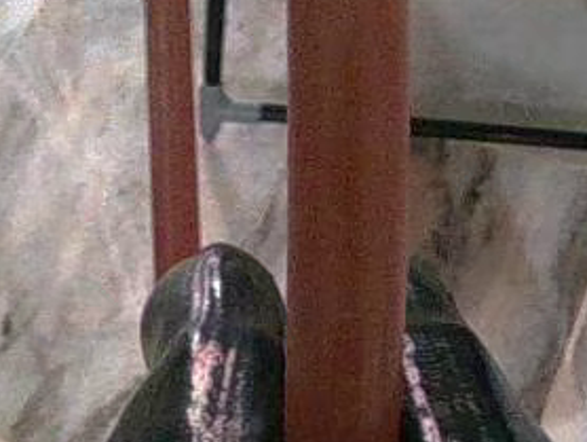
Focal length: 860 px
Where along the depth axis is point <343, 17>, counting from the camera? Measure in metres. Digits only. 0.062
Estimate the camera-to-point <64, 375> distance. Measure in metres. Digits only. 0.737
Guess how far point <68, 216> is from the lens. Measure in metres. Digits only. 0.790
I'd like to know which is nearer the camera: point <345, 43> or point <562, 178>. point <345, 43>
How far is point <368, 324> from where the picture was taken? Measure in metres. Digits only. 0.061
